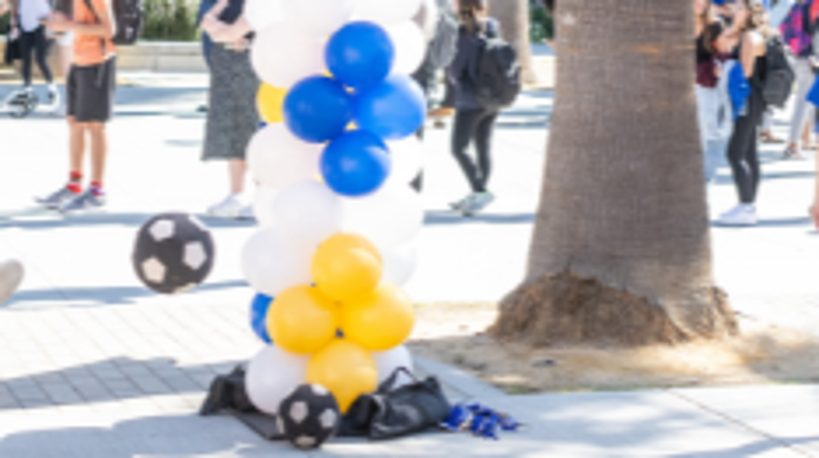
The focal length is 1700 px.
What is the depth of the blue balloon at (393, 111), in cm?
646.9
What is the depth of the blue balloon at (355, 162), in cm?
637.9
